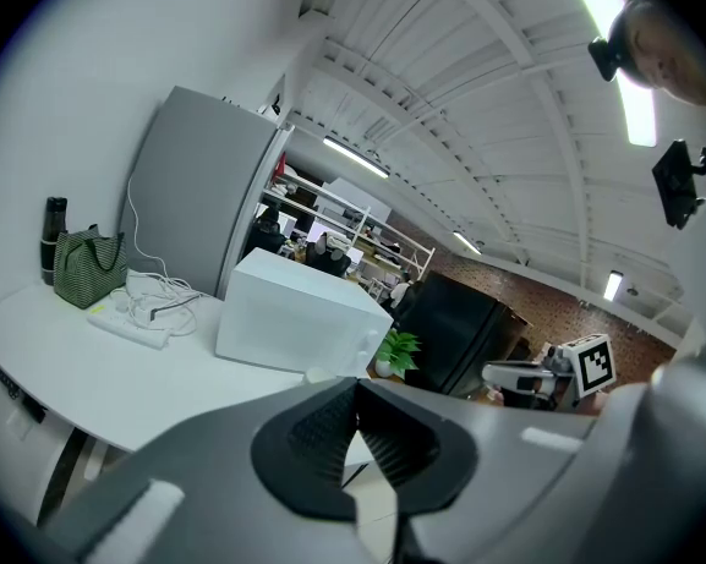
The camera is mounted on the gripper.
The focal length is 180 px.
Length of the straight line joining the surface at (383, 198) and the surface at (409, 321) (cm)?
~374.9cm
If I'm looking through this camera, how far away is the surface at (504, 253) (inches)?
~151.9in
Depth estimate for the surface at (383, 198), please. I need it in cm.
~394.0cm
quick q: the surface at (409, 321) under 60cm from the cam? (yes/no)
no
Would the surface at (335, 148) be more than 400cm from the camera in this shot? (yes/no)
no
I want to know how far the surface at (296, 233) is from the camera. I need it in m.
~3.122m
